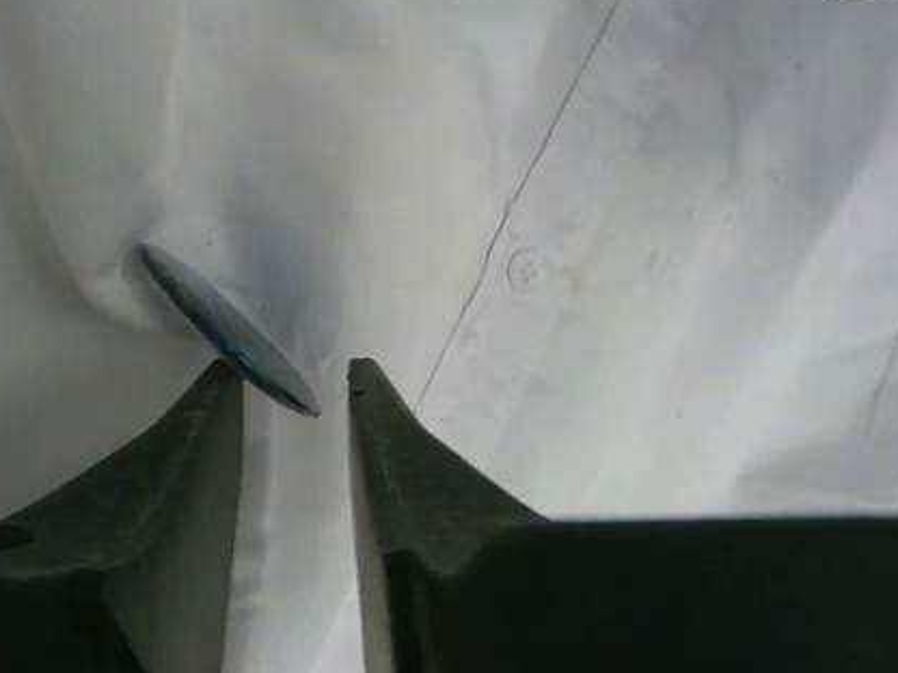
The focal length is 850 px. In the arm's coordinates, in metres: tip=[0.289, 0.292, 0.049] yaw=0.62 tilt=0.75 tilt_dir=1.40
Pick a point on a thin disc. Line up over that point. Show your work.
Thin disc: pixel (214, 316)
Where the gripper would land: (259, 353)
Error right in the picture: about -0.008 m
Error up in the picture: about 0.009 m
Picture right, in the arm's axes = (cos(yaw), sin(yaw)) = (cos(0.62), sin(0.62)) = (0.814, 0.581)
Picture up, in the arm's axes = (-sin(yaw), cos(yaw)) = (-0.581, 0.814)
Move = error right * picture right + error up * picture up = -0.008 * (0.814, 0.581) + 0.009 * (-0.581, 0.814) = (-0.012, 0.003) m
Target = tip + move = (0.289, 0.292) + (-0.012, 0.003) = (0.277, 0.295) m
Length of the move = sqrt((-0.012)^2 + 0.003^2) = 0.012 m
Lined up before moving (within 0.02 m)? 0.012 < 0.02, so yes
